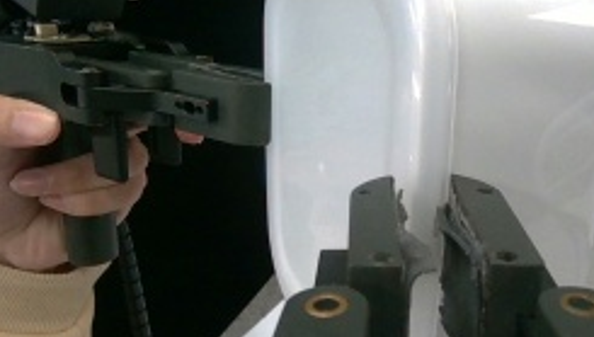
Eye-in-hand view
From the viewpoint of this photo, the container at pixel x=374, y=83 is 15 centimetres away.
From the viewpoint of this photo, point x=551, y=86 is 14 centimetres away.
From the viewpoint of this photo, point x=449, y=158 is 11 centimetres away.
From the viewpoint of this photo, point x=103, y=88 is 20 centimetres away.
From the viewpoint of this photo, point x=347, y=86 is 16 centimetres away.
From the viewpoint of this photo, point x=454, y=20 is 11 centimetres away.
